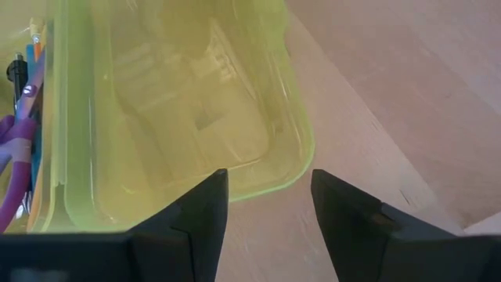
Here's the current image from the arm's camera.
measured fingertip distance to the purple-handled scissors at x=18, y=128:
190 mm
